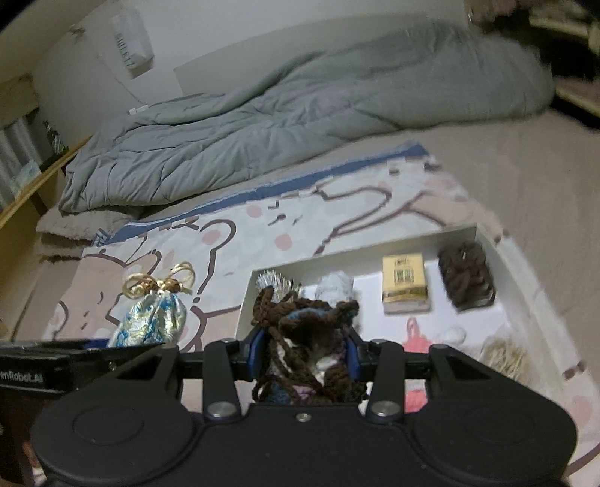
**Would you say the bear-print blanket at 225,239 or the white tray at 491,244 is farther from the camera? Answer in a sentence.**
The bear-print blanket is the farther one.

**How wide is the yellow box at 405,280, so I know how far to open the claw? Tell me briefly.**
Roughly 5.5 centimeters.

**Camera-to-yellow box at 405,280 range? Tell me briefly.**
Depth: 31.6 centimeters.

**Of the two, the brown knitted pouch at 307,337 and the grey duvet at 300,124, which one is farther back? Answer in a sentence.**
My answer is the grey duvet.

